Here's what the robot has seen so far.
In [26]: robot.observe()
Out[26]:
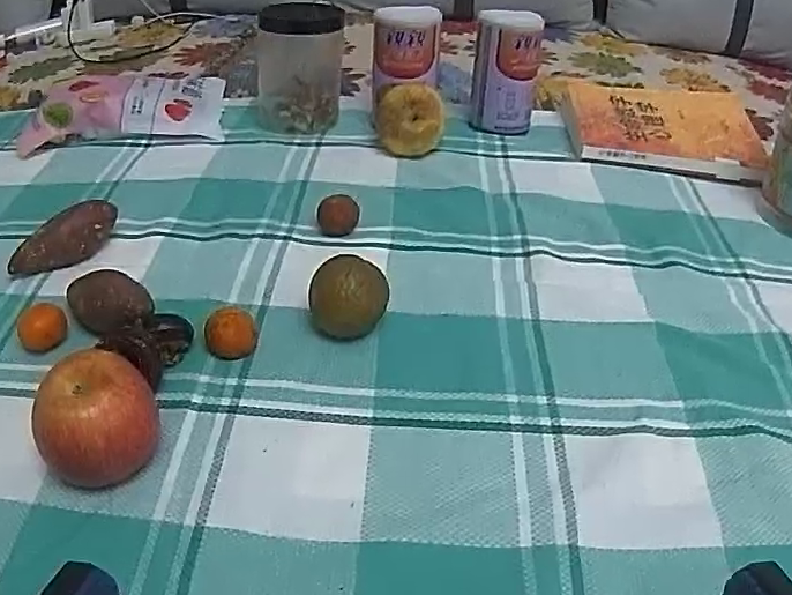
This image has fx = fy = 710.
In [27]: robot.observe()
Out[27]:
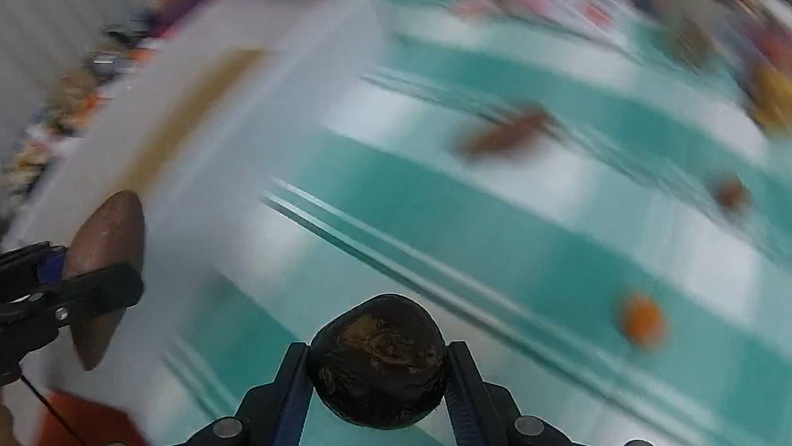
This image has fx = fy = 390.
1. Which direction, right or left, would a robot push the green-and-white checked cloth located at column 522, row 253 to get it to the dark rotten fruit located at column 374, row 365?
left
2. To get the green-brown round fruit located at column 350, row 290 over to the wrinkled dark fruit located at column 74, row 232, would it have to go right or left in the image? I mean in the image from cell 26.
left
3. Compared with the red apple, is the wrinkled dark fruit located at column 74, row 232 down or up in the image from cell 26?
up
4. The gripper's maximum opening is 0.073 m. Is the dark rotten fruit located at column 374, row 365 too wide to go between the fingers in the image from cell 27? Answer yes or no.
no
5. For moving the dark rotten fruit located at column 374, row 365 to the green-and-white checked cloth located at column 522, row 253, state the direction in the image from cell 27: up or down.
up
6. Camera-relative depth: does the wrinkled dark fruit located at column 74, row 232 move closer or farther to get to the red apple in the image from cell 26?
closer
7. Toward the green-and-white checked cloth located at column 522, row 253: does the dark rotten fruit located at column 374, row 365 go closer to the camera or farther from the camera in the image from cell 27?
farther
